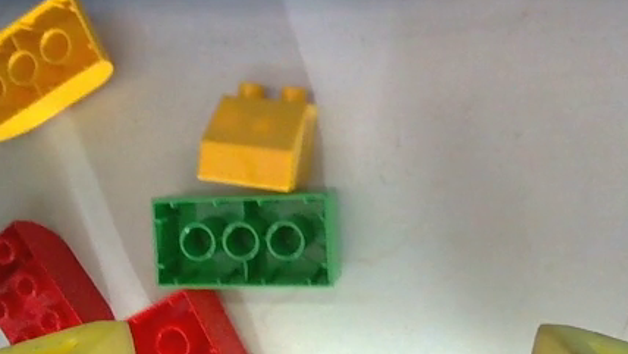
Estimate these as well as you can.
A gripper closing on the green brick near (275, 240) needs an opening of about 31mm.
The true length of the green brick near (275, 240), not its pixel size, is 66mm.
Measured point to point, the green brick near (275, 240) and the yellow brick near (46, 60) are 109mm apart.
